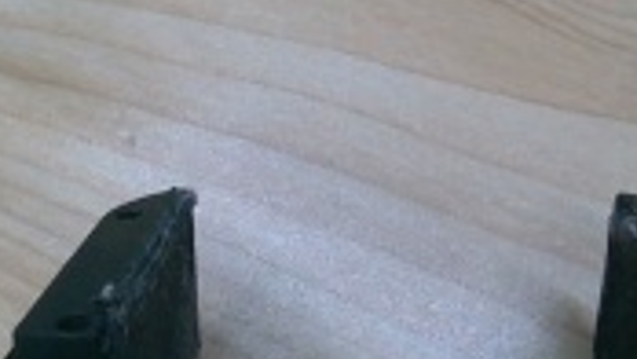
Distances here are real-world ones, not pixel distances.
As the crow flies, point (338, 316) to point (488, 349) is 2.1 cm.
As the crow flies, point (382, 16) to point (261, 346) is 6.3 cm.
As the crow flies, point (16, 272) to point (192, 144) is 3.2 cm.
From the viewpoint of this photo, point (192, 144) is 12.5 cm away.
The scene depth at point (214, 184) is 12.1 cm.
The camera sees point (382, 16) at a depth of 13.9 cm.
The distance from the camera to point (338, 316) comes out to 10.9 cm.
